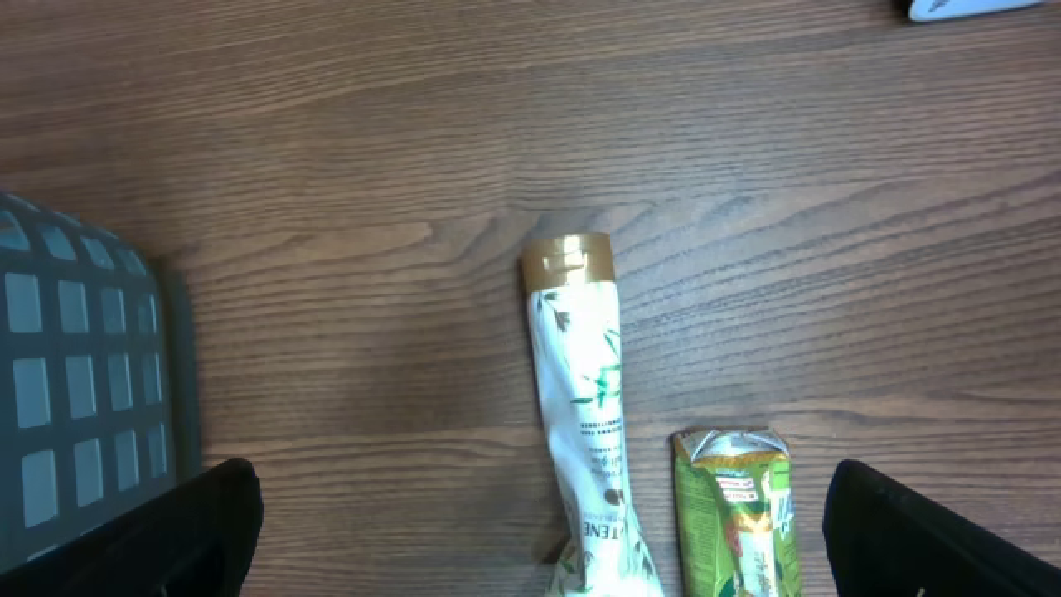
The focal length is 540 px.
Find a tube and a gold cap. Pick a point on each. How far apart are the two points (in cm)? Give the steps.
Tube: pixel (605, 566), depth ≈ 24.8 cm
Gold cap: pixel (569, 259), depth ≈ 26.8 cm
Difference in the image plane ≈ 14.4 cm
Depth difference = 26.8 - 24.8 = 2.0 cm
Straight-line distance = √(difference in the image plane² + depth difference²) = √(14.4² + 2.0²) = 14.5 cm
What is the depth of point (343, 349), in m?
0.320
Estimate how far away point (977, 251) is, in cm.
29.8
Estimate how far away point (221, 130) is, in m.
0.335
